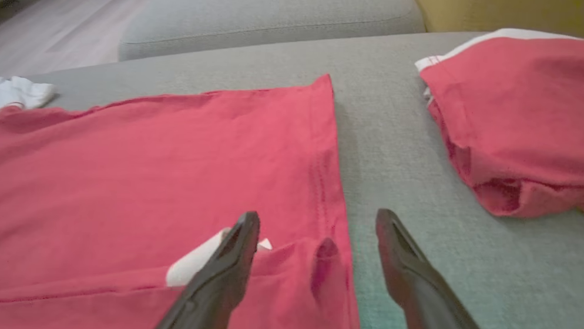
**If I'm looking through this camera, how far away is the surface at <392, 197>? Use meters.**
I'd estimate 0.163 meters.

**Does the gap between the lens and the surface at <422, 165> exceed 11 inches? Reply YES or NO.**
NO

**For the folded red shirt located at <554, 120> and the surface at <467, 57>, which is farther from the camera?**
It's the surface at <467, 57>.

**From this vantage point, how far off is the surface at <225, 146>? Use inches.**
8.1 inches, roughly.

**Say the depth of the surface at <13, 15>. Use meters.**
2.167 meters or so.

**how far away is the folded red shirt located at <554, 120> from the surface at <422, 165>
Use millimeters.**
About 72 millimeters, straight-line.

